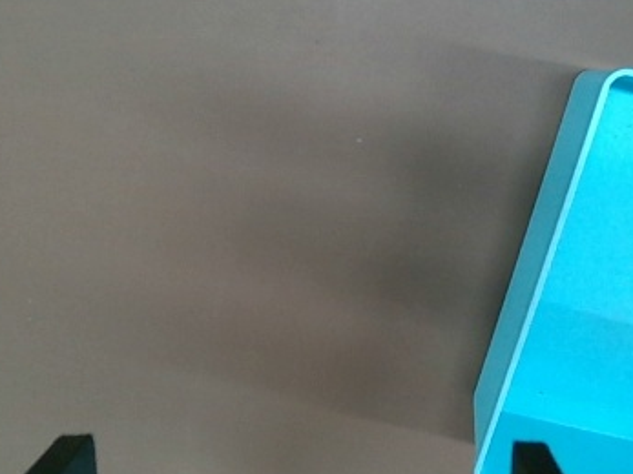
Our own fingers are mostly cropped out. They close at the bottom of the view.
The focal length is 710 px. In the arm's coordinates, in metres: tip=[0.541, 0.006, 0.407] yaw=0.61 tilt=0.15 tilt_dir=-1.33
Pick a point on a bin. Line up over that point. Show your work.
Bin: at (553, 217)
Going straight down, the gripper lands at: (364, 148)
Offset right in the image: about 0.131 m
Offset up in the image: about -0.032 m
Image right, in the arm's axes = (cos(yaw), sin(yaw)) = (cos(0.61), sin(0.61)) = (0.820, 0.573)
Image up, in the arm's axes = (-sin(yaw), cos(yaw)) = (-0.573, 0.820)
Move = offset right * image right + offset up * image up = 0.131 * (0.820, 0.573) + (-0.032) * (-0.573, 0.820) = (0.126, 0.049) m
Goal = tip + move = (0.541, 0.006) + (0.126, 0.049) = (0.667, 0.055) m
Length of the move = sqrt(0.126^2 + 0.049^2) = 0.135 m
Lined up to begin with (within 0.02 m)? 0.135 >= 0.02, so no
